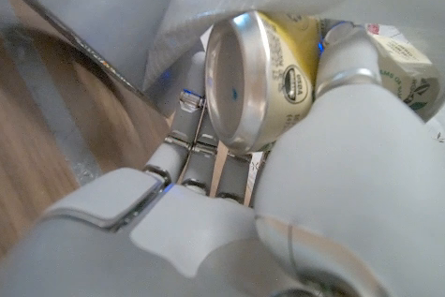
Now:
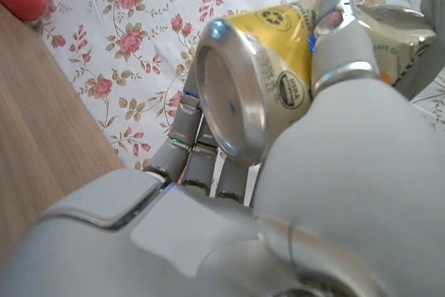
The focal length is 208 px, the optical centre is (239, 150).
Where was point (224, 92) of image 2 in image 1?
moved
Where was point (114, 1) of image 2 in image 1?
out of view
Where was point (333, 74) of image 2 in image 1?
moved
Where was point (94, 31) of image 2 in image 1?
out of view
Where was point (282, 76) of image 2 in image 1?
moved
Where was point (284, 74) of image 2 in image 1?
moved
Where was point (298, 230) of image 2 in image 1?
moved
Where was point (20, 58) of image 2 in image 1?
out of view
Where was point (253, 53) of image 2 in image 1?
moved
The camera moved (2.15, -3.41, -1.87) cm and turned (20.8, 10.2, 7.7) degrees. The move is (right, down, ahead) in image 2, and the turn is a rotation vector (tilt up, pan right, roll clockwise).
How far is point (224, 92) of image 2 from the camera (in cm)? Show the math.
Same point in image 1: it moved, so can't triangulate
Estimated depth ~ 9.9 cm
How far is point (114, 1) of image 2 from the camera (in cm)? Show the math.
Same point in image 1: out of view, so can't triangulate
Estimated depth ~ 51.5 cm
